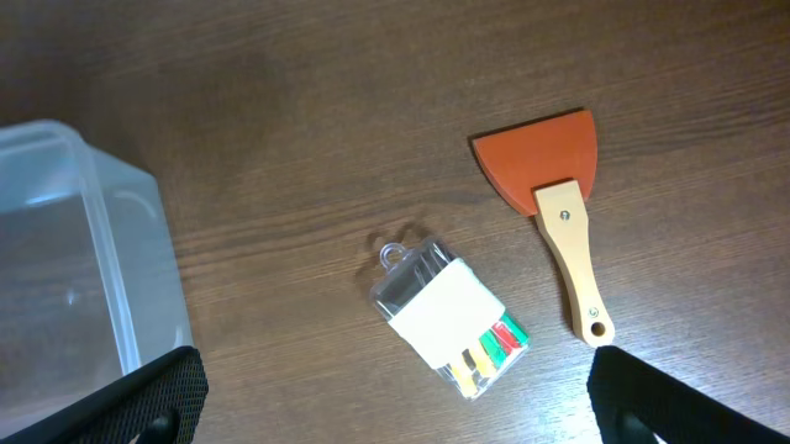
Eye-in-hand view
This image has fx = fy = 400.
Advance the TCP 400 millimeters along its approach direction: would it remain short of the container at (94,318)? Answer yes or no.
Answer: No.
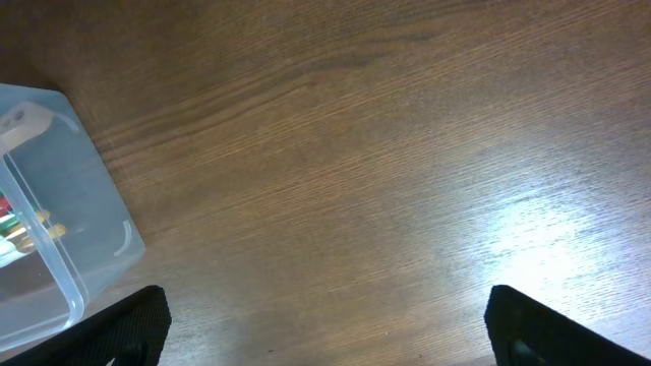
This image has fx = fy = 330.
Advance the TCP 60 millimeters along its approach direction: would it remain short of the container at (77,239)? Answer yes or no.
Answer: Yes.
